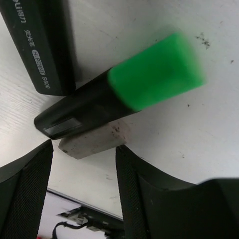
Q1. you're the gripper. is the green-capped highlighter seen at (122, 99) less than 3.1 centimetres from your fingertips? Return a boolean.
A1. false

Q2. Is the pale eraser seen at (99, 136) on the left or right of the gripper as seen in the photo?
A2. right

